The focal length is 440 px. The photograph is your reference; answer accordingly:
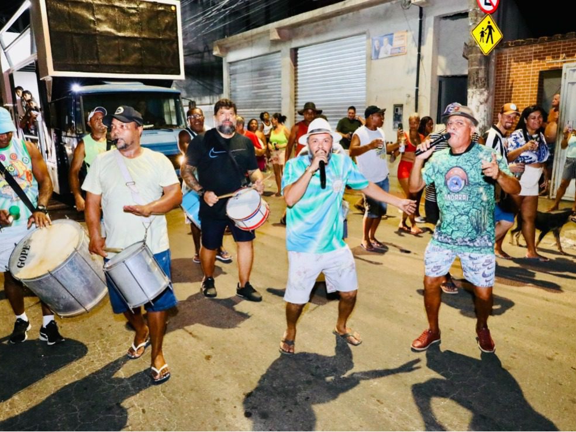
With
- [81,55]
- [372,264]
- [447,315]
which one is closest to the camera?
[447,315]

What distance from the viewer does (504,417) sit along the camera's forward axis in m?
2.93

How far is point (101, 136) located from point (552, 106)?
9.54 meters

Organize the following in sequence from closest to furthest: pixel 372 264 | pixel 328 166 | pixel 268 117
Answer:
pixel 328 166, pixel 372 264, pixel 268 117

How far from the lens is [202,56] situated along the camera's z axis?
28277mm

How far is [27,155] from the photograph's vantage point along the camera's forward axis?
13.4ft

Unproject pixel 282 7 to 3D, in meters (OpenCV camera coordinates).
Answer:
(-0.27, -10.88, 22.88)

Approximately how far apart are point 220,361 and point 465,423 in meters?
1.92

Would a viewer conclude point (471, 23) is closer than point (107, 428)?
No

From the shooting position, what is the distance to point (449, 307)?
15.3ft

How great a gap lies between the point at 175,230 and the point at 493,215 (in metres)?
6.06

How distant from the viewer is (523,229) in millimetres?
6229

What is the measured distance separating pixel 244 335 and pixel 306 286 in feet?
3.11

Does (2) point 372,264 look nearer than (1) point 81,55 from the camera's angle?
Yes

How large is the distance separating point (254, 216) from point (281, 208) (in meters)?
5.52

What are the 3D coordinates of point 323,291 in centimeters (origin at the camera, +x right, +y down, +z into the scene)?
(43, 90, 524)

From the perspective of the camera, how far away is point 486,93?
1039 cm

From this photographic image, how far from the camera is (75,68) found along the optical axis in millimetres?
9198

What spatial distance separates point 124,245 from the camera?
335cm

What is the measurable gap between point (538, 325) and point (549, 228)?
268cm

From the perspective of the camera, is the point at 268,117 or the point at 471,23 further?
the point at 268,117

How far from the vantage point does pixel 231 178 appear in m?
4.89

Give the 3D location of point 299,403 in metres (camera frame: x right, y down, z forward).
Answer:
(0.08, 1.33, 3.12)
